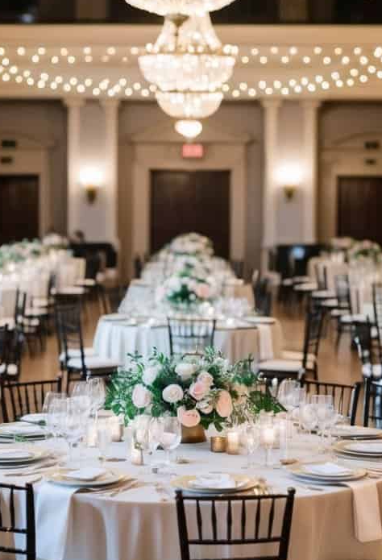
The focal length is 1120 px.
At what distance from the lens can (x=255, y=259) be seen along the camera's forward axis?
73.9 feet

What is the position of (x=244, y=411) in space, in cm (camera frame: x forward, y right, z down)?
(481, 23, 56)

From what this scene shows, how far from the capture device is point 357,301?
14031 millimetres

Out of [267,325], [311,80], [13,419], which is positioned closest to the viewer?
[13,419]

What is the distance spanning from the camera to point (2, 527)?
3894mm

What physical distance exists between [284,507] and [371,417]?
6.57ft

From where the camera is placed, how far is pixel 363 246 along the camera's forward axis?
17.8 meters

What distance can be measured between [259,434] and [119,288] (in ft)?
24.2

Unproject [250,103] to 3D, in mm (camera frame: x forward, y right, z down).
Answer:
(21725, 1153, -3435)

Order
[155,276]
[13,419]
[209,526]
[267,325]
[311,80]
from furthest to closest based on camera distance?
[311,80] > [155,276] > [267,325] > [13,419] > [209,526]

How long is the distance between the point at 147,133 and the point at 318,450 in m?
17.5

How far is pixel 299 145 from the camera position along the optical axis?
68.6ft

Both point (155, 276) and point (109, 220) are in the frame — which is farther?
point (109, 220)

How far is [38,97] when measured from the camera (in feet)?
68.2

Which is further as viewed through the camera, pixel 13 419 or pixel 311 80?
pixel 311 80

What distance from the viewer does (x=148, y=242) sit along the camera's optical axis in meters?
22.5

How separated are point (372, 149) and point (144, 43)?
16.5ft

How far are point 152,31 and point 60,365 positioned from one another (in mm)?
10478

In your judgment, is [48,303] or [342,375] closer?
[342,375]

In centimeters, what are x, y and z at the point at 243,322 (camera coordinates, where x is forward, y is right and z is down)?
(976, 46, 37)

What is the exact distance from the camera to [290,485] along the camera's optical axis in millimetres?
4203

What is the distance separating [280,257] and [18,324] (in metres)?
9.92

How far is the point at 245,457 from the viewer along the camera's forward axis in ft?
15.4
